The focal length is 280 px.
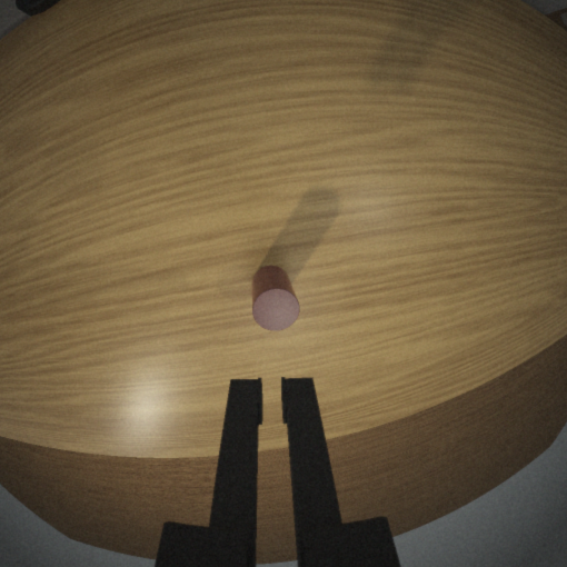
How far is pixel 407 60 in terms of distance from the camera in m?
0.18

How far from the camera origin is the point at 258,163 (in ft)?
0.66

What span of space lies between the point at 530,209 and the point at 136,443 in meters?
0.60

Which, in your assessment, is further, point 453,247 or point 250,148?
point 453,247

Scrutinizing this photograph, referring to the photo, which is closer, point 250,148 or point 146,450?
point 250,148

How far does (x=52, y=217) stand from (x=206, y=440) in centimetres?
30.9

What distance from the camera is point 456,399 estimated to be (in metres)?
1.43

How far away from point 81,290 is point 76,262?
28 mm

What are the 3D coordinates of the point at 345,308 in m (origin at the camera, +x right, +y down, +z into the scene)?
(0.058, 0.024, 0.255)

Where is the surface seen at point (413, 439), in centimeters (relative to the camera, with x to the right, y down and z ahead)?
(87.7, 104.8, 151.2)

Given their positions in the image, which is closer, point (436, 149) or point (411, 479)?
point (436, 149)

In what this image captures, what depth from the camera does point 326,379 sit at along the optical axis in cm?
28.3

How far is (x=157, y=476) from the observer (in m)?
1.41

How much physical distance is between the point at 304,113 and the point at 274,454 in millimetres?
1629

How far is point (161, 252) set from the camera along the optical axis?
0.712 feet

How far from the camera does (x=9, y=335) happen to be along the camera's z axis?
22.3cm

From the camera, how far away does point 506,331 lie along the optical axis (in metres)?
0.30

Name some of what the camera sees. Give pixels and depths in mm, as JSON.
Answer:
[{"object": "cylinder", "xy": [274, 299], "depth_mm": 184}]
